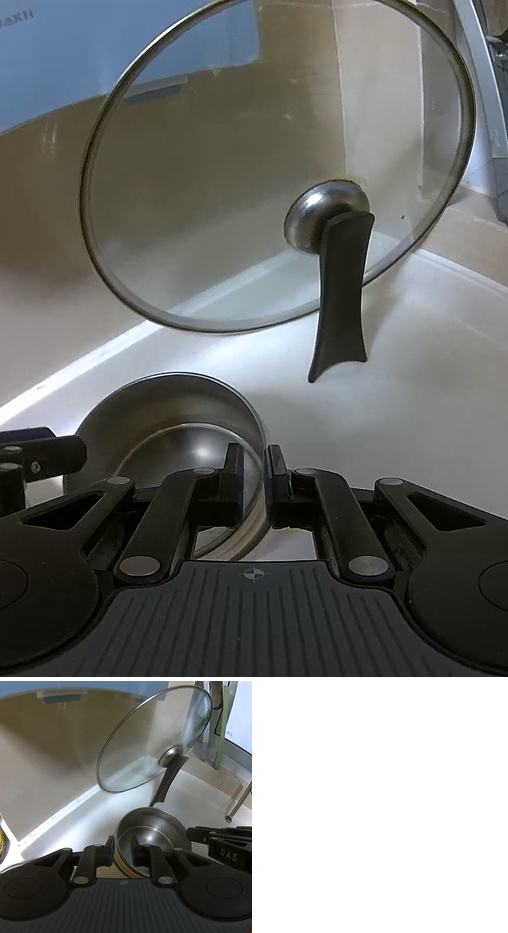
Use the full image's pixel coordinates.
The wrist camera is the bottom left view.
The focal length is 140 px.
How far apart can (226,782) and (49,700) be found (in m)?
0.511

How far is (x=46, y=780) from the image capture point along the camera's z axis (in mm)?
192

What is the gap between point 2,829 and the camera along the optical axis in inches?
8.46

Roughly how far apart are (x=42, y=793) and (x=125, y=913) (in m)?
0.210

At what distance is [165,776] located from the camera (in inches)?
12.67

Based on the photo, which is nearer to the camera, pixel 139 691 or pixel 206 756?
pixel 139 691

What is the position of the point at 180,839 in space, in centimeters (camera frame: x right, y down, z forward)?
(8.2, 4.9, 20.3)

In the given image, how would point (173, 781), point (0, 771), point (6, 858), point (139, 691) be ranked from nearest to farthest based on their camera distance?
point (0, 771) < point (139, 691) < point (6, 858) < point (173, 781)

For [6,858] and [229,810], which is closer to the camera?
[6,858]

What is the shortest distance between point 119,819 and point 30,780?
0.732 ft

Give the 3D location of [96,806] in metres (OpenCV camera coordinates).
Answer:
(-0.071, -0.001, 0.340)

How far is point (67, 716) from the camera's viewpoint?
16.2 centimetres

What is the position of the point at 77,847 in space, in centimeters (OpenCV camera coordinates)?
(-9.7, 8.1, 26.9)

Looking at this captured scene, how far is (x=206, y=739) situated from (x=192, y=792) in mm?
192

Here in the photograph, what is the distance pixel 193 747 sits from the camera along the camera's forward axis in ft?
1.509

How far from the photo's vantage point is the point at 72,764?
0.736 ft

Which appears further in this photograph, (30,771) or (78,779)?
(78,779)

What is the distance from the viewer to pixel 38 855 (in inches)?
8.72

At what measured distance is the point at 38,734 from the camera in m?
0.140

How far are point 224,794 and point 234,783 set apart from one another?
5.4 centimetres

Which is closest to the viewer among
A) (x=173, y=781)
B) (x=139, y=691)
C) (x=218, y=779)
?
(x=139, y=691)

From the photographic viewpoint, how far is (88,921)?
0.036 m

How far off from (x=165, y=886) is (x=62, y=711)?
0.213 meters
